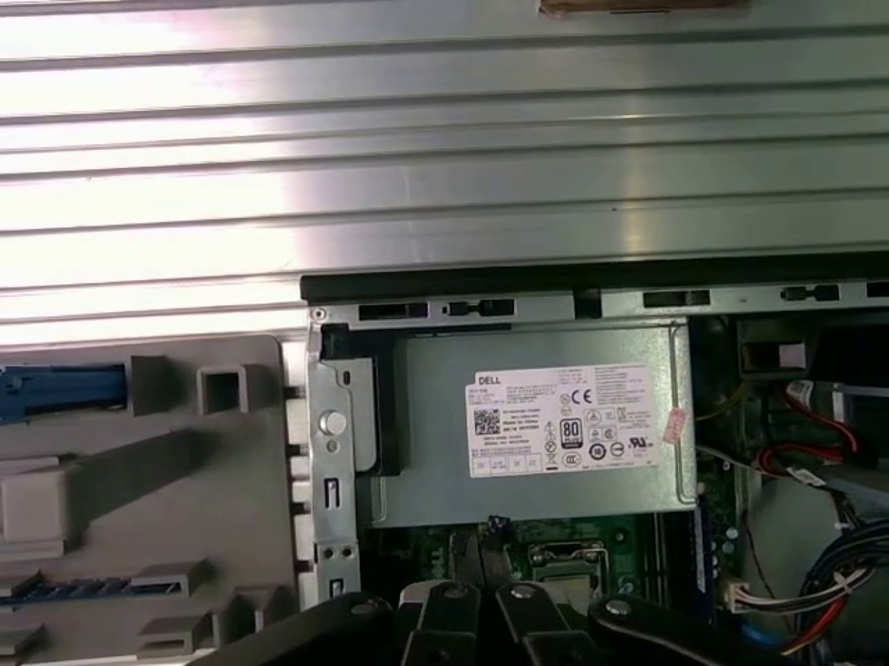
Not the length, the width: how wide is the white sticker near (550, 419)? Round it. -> About 0.04 m across.
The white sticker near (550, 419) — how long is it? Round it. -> I'd guess 0.08 m.
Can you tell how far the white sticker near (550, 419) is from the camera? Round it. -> Somewhere near 0.22 m.
